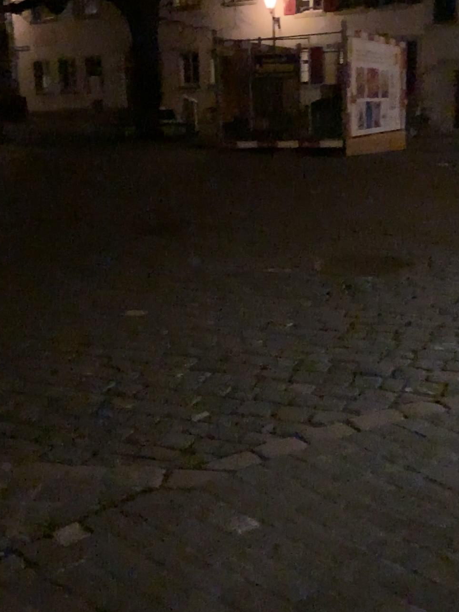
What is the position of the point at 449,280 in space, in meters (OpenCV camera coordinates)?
(1.44, -0.16, 4.92)

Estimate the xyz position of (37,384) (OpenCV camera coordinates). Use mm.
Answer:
(-884, 364, 3530)

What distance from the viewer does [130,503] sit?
244 centimetres

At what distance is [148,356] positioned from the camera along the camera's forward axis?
151 inches

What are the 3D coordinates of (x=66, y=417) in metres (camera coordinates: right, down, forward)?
(-0.68, 0.46, 3.17)

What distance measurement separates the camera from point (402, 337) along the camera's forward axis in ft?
12.8

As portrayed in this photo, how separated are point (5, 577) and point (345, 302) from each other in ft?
9.68

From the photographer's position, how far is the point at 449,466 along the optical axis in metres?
2.51

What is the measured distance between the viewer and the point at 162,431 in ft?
9.79

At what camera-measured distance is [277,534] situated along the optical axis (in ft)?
7.16

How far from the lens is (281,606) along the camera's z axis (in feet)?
6.06

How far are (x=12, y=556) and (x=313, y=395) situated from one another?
58.5 inches

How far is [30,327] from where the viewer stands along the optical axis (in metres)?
4.38

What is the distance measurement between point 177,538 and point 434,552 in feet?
2.40

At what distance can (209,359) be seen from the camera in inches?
148
